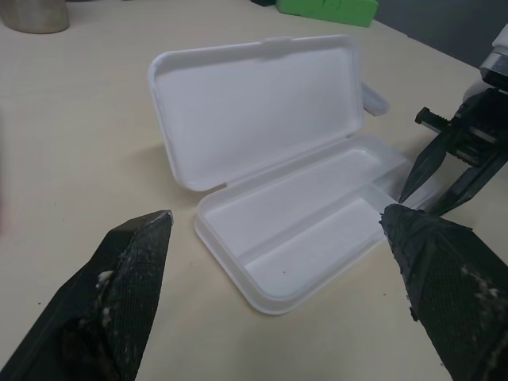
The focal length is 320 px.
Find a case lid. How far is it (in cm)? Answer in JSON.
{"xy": [242, 109], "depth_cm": 21.4}
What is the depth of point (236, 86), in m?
0.208
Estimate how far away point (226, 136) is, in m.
0.210
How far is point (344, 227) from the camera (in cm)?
22.4
